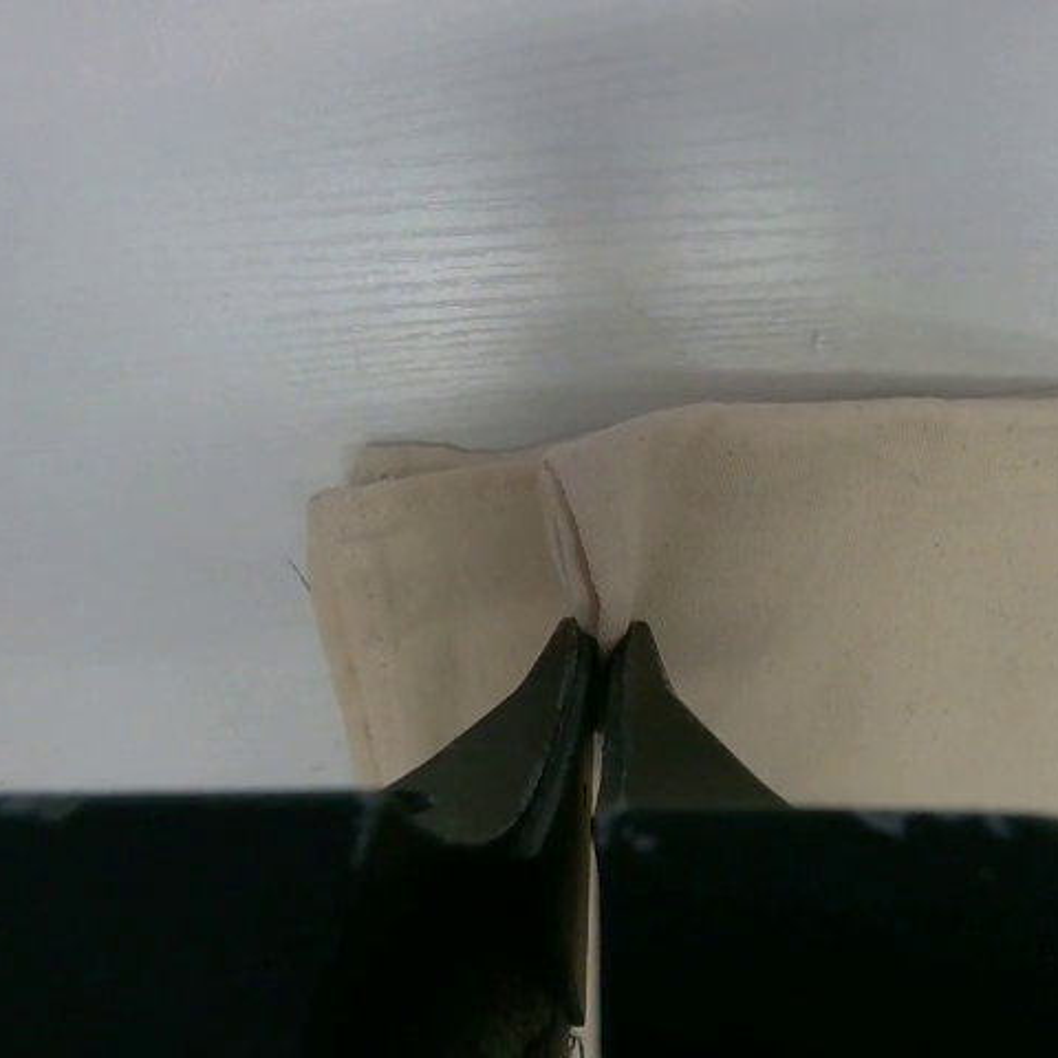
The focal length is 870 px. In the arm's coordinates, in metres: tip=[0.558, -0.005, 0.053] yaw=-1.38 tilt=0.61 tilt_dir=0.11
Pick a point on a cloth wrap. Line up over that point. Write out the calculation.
Cloth wrap: pixel (933, 618)
Where the gripper would land: (613, 605)
Offset right in the image: about 0.064 m
Offset up in the image: about -0.006 m
Image right, in the arm's axes = (cos(yaw), sin(yaw)) = (cos(-1.38), sin(-1.38)) = (0.190, -0.982)
Image up, in the arm's axes = (-sin(yaw), cos(yaw)) = (0.982, 0.190)
Move = offset right * image right + offset up * image up = 0.064 * (0.190, -0.982) + (-0.006) * (0.982, 0.190) = (0.006, -0.064) m
New position = tip + move = (0.558, -0.005) + (0.006, -0.064) = (0.564, -0.069) m
Length of the move = sqrt(0.006^2 + (-0.064)^2) = 0.064 m
Lined up to begin with (within 0.02 m)? 0.064 >= 0.02, so no
